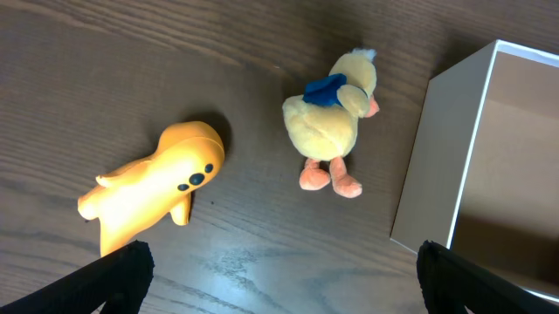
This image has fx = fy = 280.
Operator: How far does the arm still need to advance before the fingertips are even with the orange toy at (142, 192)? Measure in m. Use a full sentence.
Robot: The approach depth from the fingertips to the orange toy at (142, 192) is about 0.136 m.
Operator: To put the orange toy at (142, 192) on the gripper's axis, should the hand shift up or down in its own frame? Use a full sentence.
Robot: In the end effector's frame, the vertical direction toward the orange toy at (142, 192) is down.
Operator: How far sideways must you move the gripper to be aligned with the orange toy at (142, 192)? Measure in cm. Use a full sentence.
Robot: For the fingers to line up with the orange toy at (142, 192), the hand should shift 12.0 cm to the left.
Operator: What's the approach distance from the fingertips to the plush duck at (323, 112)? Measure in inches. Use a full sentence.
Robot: The along-axis distance from the fingertips to the plush duck at (323, 112) works out to 7.0 in.
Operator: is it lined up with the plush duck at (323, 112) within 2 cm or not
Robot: no
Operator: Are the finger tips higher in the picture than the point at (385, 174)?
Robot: No.
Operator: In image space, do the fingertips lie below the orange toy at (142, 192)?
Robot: Yes.
